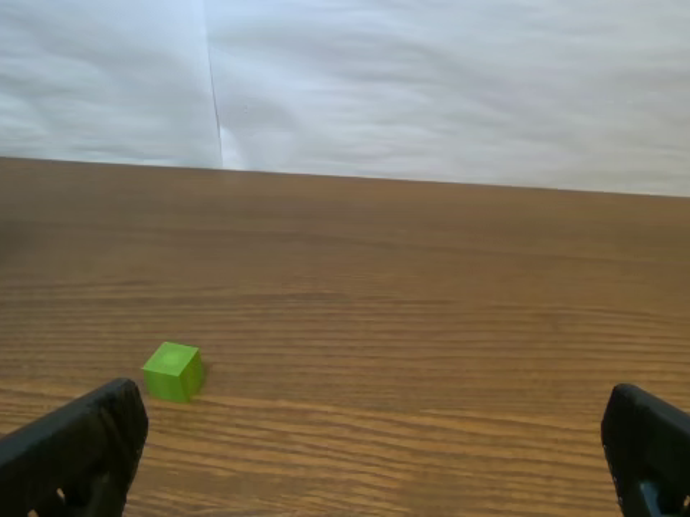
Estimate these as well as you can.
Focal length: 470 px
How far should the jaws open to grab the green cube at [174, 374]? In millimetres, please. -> 39 millimetres
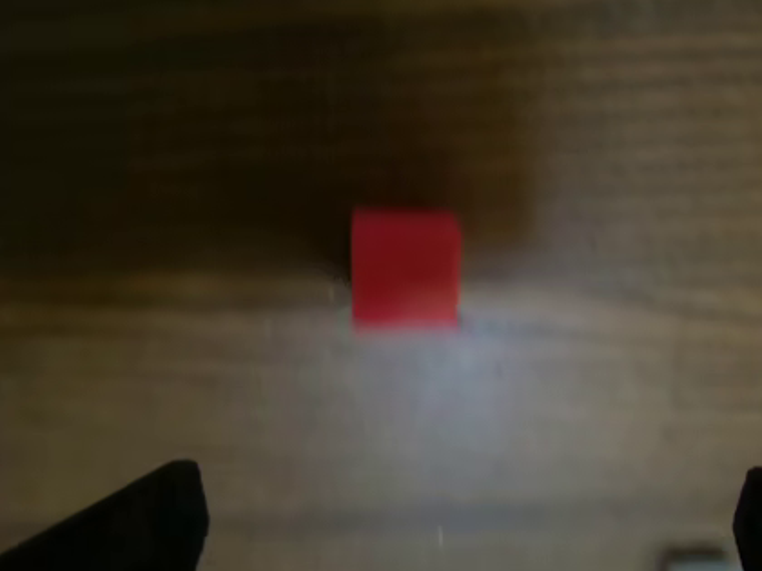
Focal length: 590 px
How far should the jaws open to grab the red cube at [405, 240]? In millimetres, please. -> 25 millimetres
